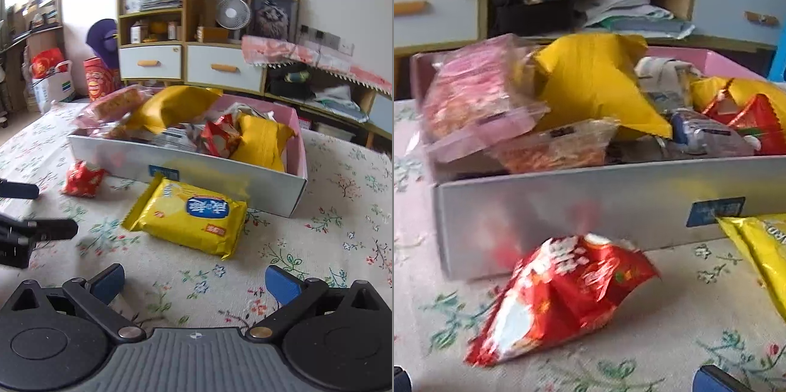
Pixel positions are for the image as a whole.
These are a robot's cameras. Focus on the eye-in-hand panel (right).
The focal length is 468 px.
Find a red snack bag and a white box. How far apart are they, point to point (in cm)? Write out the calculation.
Red snack bag: at (562, 297), depth ≈ 15.5 cm
White box: at (653, 209), depth ≈ 19.4 cm
Offset across the image ≈ 5.2 cm
Depth offset = 19.4 − 15.5 = 3.9 cm
Straight-line distance = √(offset across the image² + depth offset²) = √(5.2² + 3.9²) = 6.5 cm
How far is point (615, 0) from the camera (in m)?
1.034
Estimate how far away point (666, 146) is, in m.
0.206
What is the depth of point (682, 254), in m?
0.210
